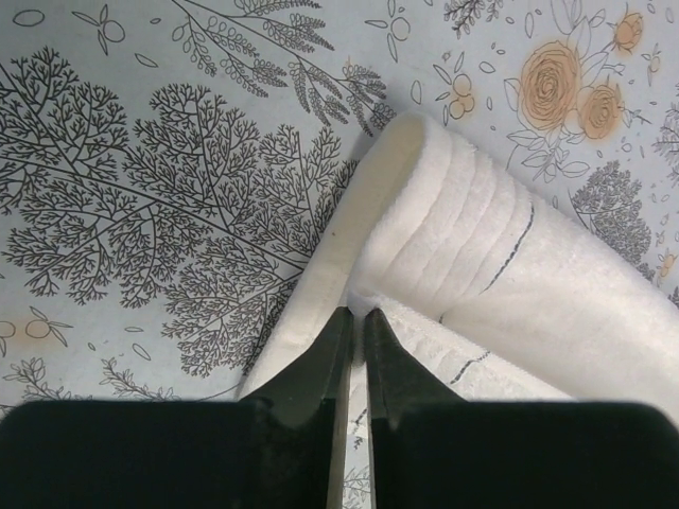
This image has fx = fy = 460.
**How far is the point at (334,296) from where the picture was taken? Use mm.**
170

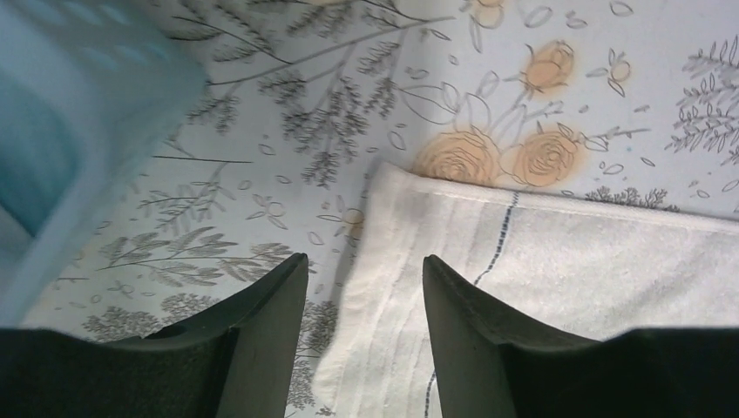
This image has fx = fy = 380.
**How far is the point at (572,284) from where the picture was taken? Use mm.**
203

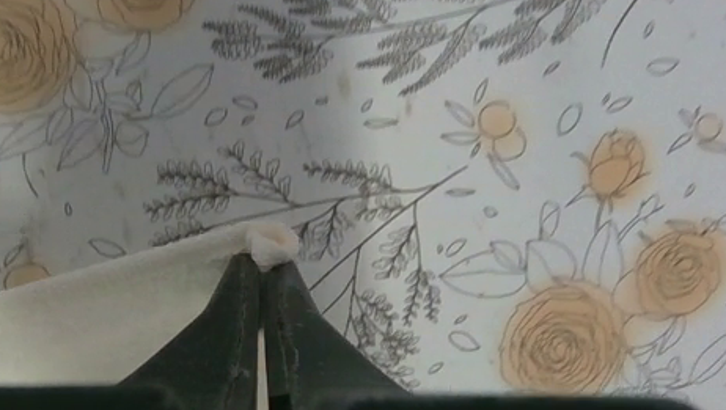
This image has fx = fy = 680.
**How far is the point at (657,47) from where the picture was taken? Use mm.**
205

